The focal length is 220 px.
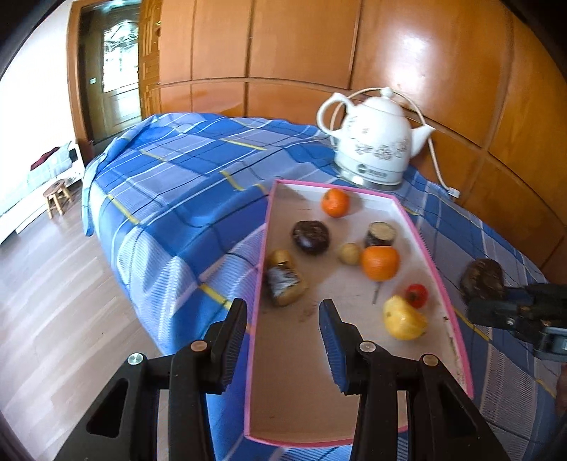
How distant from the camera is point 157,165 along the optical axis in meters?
0.39

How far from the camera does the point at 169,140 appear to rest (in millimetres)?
506

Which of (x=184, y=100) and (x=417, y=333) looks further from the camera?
(x=184, y=100)

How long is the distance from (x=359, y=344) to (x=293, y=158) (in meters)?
0.40

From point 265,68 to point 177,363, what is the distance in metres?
0.78

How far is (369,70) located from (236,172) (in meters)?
0.44

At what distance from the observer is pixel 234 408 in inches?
4.90

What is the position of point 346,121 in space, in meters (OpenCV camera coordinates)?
(0.121, -0.238, 0.348)

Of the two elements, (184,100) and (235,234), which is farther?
(184,100)

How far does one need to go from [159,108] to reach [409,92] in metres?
1.32

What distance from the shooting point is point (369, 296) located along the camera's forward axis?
0.20 m

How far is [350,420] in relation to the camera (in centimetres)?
11.9

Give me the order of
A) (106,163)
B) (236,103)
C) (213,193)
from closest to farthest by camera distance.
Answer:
(213,193) → (106,163) → (236,103)

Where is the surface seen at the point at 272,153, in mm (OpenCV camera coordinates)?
(-18, -183, 397)

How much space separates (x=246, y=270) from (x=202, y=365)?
0.14 meters

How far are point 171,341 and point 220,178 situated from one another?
0.816 ft

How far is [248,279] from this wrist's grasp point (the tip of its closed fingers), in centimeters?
7.1

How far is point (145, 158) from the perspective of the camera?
0.42m

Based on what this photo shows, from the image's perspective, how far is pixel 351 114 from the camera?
33.4cm

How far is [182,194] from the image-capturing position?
0.28 m

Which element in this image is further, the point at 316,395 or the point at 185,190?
the point at 185,190

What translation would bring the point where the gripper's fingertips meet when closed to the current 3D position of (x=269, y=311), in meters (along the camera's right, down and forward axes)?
(-0.011, 0.020, 0.053)

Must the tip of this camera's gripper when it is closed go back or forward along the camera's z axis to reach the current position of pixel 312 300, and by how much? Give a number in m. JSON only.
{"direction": "forward", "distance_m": 0.063}

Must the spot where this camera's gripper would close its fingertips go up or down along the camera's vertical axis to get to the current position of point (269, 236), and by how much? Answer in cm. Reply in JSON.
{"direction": "up", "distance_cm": 4.7}

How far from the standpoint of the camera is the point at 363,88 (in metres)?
0.42

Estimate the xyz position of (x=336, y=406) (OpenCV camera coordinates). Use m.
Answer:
(0.041, 0.119, 0.127)

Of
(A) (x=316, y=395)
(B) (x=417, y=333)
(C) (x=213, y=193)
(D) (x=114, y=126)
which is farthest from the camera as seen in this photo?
(D) (x=114, y=126)
